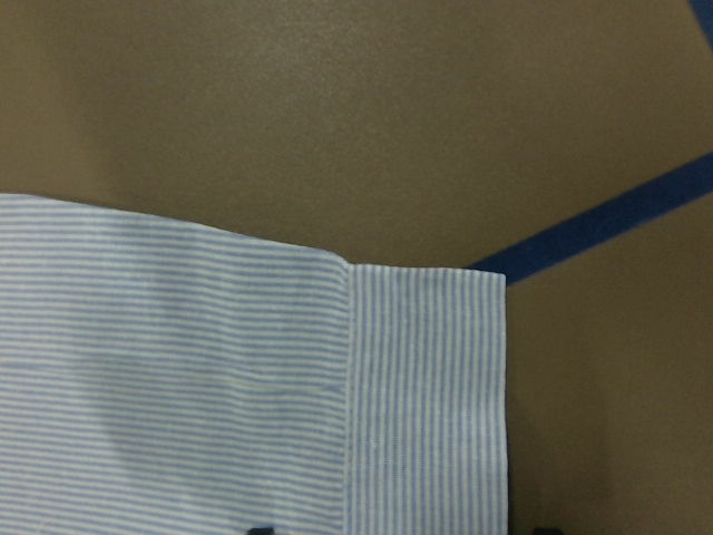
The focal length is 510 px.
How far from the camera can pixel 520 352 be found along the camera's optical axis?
0.151 m

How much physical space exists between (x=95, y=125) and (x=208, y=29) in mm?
47

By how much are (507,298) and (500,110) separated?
0.180ft

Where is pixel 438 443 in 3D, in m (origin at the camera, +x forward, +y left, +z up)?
(0.153, -0.024, -0.053)

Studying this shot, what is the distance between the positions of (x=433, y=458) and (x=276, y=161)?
0.102m

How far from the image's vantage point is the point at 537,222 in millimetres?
150

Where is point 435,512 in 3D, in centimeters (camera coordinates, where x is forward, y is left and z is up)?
(15.4, -2.3, -7.4)

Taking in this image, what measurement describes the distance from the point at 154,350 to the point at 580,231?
0.134 metres

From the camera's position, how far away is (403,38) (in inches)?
6.06

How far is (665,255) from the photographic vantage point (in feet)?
0.480

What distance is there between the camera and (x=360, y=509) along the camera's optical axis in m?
0.156

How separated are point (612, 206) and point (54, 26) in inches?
7.18

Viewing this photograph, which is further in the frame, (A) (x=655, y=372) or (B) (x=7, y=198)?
(B) (x=7, y=198)

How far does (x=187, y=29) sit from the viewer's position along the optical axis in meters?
0.161

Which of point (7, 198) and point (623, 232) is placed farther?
point (7, 198)

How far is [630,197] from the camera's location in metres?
0.147

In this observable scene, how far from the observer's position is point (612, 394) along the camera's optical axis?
14.8 cm

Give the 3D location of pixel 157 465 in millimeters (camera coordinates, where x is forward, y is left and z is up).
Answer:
(163, 63, -63)

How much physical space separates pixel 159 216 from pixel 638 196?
0.144 m

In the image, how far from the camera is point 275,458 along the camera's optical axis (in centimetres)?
15.9
